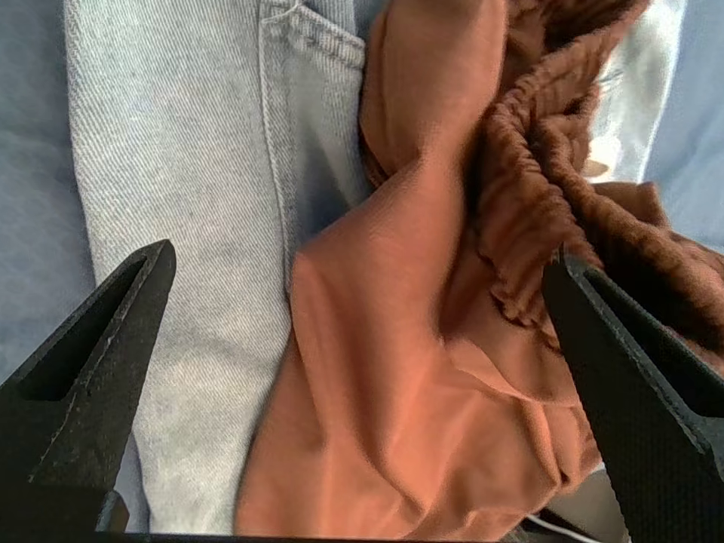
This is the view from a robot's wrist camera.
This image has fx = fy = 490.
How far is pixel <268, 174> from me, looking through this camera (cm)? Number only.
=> 18.7
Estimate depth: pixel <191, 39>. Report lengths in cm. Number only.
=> 15.5
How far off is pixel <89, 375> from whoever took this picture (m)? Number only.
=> 0.074
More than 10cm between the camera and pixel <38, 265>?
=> yes
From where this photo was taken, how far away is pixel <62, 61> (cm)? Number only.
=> 14.3
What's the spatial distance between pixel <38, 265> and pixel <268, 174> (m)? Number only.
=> 0.085
